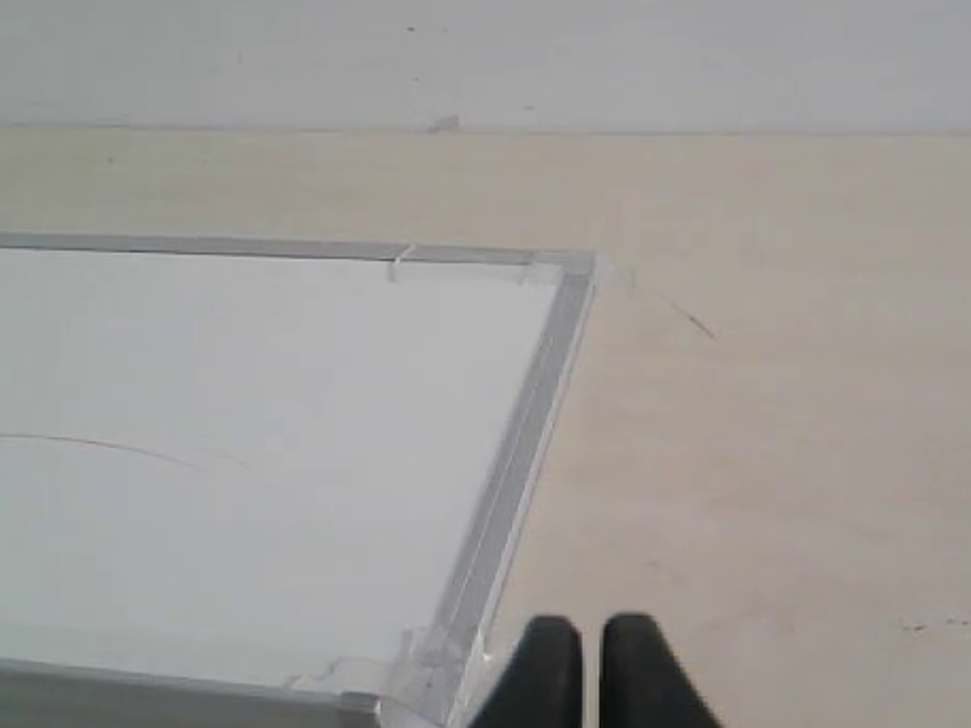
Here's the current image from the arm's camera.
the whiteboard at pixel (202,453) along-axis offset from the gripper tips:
29.3 cm
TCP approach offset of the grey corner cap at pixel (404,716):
14.7 cm
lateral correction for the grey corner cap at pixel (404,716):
left
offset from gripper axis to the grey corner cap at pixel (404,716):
5.4 cm left and 11.4 cm down
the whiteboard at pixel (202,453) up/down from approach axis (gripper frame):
9.4 cm down
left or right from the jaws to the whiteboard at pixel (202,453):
left
